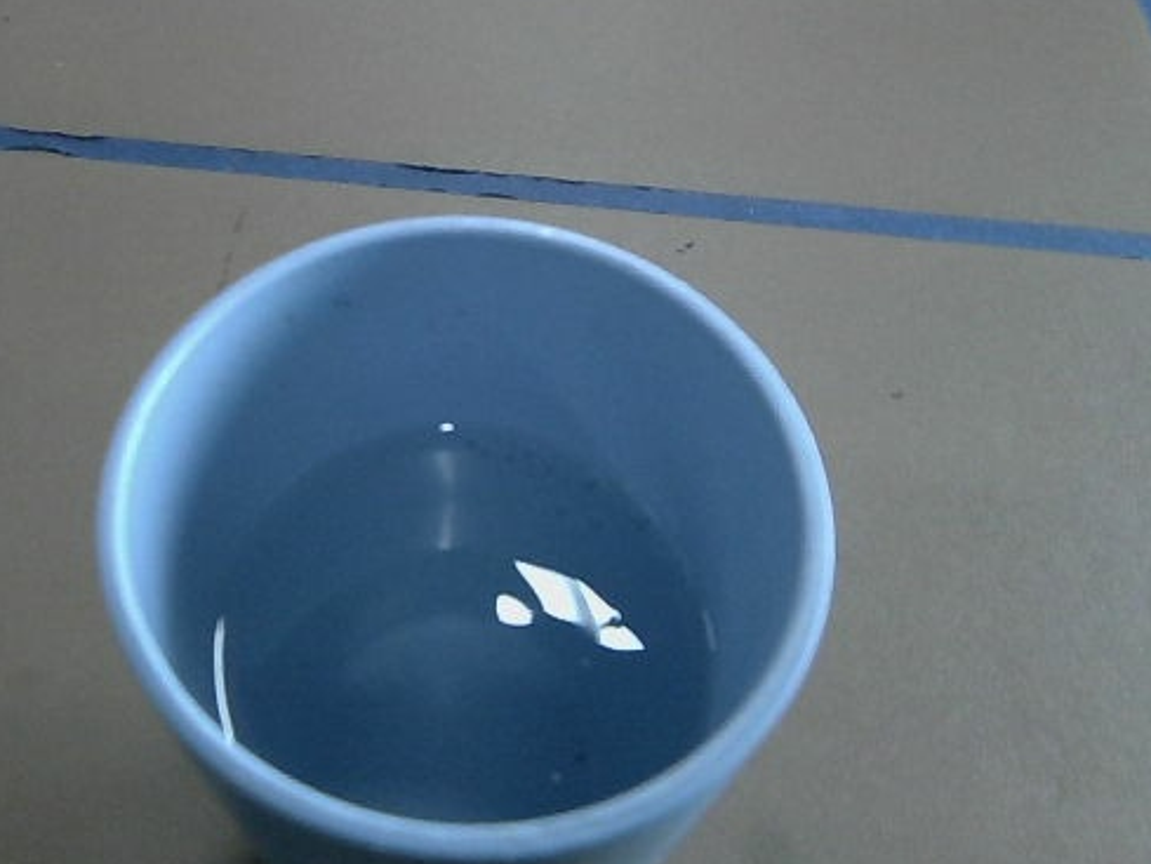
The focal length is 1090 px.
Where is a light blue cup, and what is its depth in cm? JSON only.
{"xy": [467, 526], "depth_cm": 21.1}
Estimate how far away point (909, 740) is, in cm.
20.5
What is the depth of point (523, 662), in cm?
20.4
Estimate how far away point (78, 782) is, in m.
0.199
